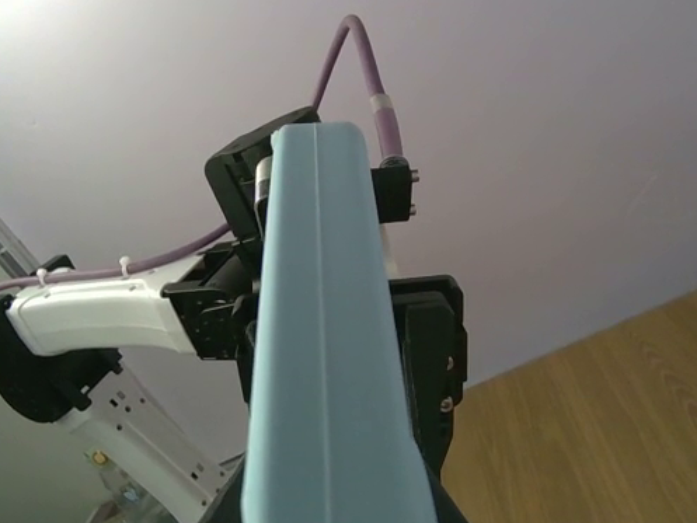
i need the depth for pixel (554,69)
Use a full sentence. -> The photo places pixel (554,69) at a depth of 645 mm.
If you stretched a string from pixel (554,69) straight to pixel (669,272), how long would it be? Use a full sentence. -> The real-world distance between pixel (554,69) and pixel (669,272) is approximately 316 mm.
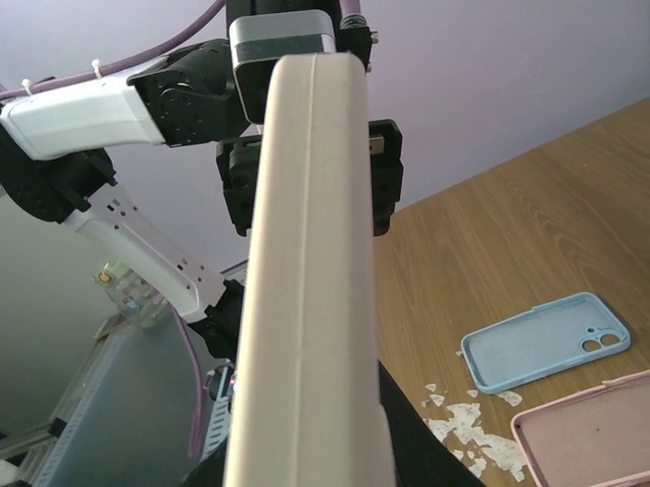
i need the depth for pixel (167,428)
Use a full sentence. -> The photo places pixel (167,428) at a depth of 614 mm.
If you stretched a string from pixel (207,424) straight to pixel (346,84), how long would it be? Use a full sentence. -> The real-world distance between pixel (207,424) and pixel (346,84) is approximately 608 mm.
